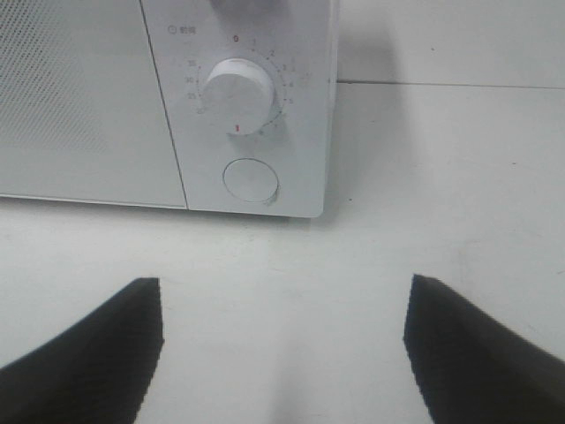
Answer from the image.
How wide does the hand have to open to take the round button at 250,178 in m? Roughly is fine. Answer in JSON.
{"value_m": 0.03}
